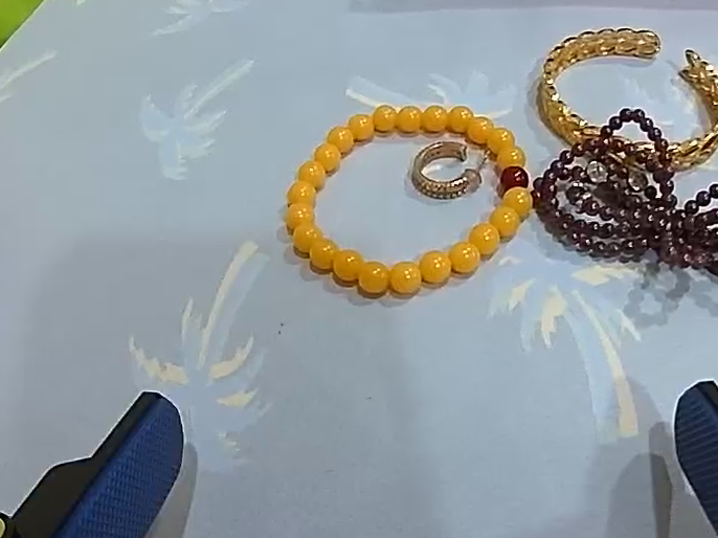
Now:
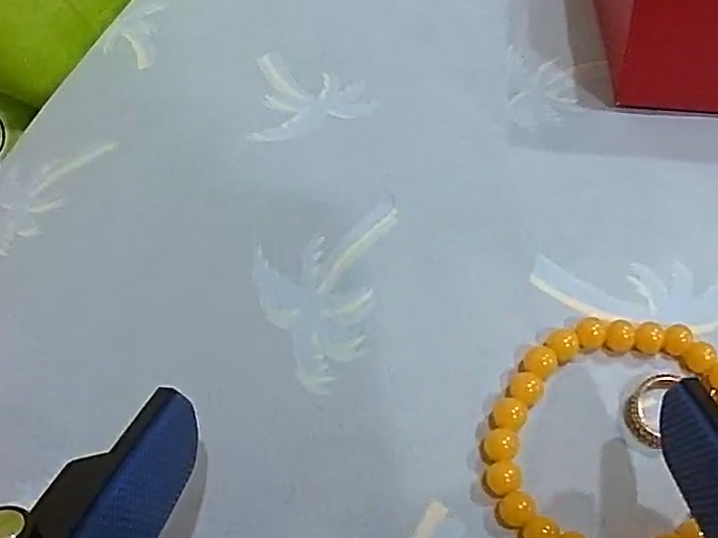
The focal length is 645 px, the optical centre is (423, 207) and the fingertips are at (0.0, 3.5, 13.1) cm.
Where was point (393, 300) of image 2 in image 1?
[239, 115]
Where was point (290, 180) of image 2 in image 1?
[177, 55]
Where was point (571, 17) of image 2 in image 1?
out of view
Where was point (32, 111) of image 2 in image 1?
out of view
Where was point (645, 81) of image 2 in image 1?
out of view
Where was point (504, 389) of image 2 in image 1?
[313, 162]
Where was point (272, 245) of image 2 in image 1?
[157, 95]
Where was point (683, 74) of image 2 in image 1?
out of view
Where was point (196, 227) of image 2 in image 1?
[105, 94]
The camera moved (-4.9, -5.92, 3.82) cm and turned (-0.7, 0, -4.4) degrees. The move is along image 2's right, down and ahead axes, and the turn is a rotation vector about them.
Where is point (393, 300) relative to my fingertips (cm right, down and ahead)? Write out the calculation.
In image 1: (239, 115)
Lens distortion: small
Without the rotation = (239, 115) rotated by (0.7, 0, 4.4) degrees = (247, 93)
Disparity in y = 93 - 300 = -207 px
Pixels from centre = 93 - 207 = -114 px
Depth = (focal length · move down - pixels from centre · move ahead) / disparity = (645 · (-5.92) - (-114) · 3.82) / (-207) = (-3818.4 - (-435.48)) / (-207) = -3382.92 / (-207) = 16.3 cm
Right of the camera = (x - centre x) · depth / focal length = (393 - 423) · 16.3 / 645 = -0.8 cm
Down from the camera = (y - centre y) · depth / focal length = (300 - 207) · 16.3 / 645 = 2.4 cm
From the fingertips = (right, down, depth) - fingertips = (-0.8, 2.4, 16.3) - (0.0, 3.5, 13.1) = (-0.8, -1.1, 3.2) cm
Between the fingers? no
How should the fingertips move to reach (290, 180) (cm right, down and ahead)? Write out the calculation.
In image 1: (177, 55)
Lens distortion: too large to triangulate
Estimated depth ≈ 18.8 cm
Right of the camera = (x - centre x) · depth / focal length = (290 - 423) · 18.8 / 645 = -3.9 cm
Down from the camera = (y - centre y) · depth / focal length = (180 - 207) · 18.8 / 645 = -0.8 cm
From the fingertips = (right, down, depth) - fingertips = (-3.9, -0.8, 18.8) - (0.0, 3.5, 13.1) = (-3.9, -4.3, 5.7) cm
Between the fingers? no
